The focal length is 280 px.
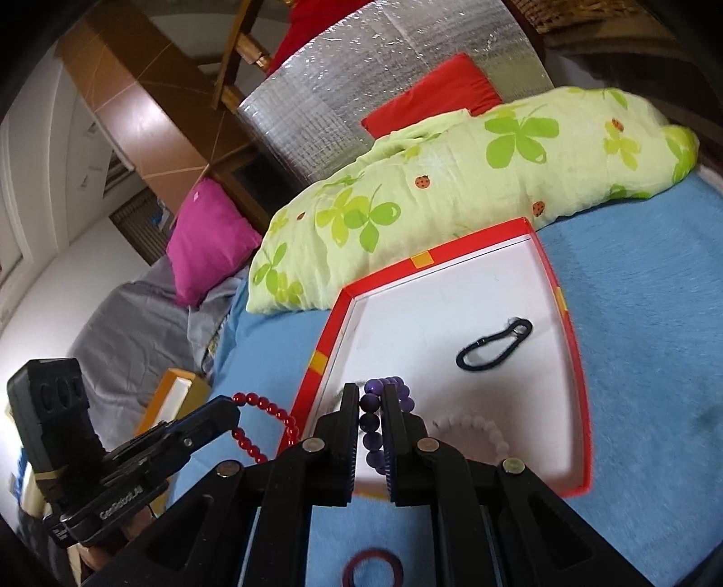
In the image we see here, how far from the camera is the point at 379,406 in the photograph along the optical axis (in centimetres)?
12.2

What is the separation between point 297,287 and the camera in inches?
17.32

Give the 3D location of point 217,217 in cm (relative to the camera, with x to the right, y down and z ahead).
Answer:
(-47.4, -32.0, 74.9)

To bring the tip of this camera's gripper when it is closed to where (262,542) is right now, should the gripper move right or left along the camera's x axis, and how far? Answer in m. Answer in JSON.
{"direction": "left", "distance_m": 0.023}

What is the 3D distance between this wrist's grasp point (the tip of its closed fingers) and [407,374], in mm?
132

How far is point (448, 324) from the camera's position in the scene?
0.263 metres

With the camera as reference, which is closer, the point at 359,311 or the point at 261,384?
the point at 359,311

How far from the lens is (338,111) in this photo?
0.735m

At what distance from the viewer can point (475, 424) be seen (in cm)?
17.7

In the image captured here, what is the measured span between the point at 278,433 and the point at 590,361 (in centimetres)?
34.1

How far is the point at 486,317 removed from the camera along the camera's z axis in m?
0.238

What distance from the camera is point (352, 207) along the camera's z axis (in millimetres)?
373

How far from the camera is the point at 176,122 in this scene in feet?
2.088

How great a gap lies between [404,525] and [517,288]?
0.226 meters

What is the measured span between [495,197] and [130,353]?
99.4cm

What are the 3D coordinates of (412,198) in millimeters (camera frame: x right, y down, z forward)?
(57, -148, 318)

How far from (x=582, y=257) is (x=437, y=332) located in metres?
0.171

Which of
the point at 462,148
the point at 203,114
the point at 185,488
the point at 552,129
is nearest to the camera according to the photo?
the point at 552,129

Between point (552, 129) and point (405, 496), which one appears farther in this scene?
point (552, 129)

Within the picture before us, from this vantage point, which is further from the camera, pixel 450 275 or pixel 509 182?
pixel 450 275

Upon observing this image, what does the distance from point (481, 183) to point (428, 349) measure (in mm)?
193

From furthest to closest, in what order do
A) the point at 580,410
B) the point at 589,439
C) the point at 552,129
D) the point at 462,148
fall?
the point at 462,148
the point at 552,129
the point at 580,410
the point at 589,439

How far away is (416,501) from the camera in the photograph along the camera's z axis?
66 millimetres

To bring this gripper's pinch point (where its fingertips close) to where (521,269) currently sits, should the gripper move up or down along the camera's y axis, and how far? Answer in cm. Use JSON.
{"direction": "up", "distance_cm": 8.5}

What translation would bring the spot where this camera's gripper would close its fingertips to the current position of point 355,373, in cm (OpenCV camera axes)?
(-1.3, 2.4, 17.1)

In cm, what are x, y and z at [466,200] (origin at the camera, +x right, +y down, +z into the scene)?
(11.4, -13.4, 28.0)

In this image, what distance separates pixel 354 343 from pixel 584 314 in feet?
0.835
